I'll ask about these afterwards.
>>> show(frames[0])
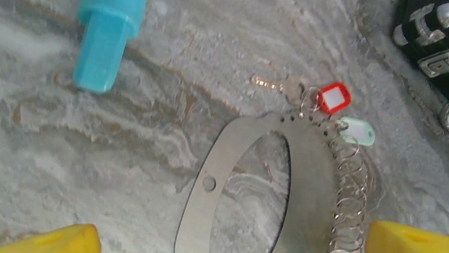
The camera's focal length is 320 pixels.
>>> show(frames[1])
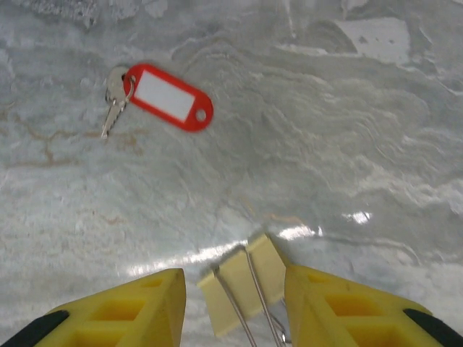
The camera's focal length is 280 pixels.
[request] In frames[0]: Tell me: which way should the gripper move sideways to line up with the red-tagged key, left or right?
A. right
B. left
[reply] A
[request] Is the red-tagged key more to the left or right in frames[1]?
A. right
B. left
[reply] B
